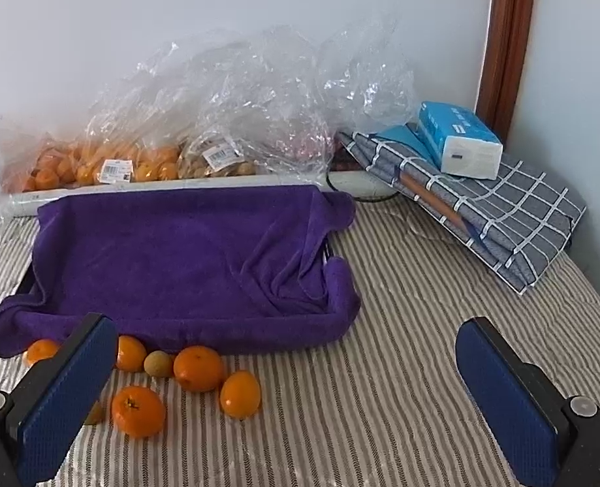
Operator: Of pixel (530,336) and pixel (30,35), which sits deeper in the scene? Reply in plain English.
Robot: Probably pixel (30,35).
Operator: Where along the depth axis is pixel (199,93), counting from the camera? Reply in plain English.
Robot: About 544 mm.
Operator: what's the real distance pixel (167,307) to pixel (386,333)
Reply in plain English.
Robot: Roughly 214 mm in a straight line.
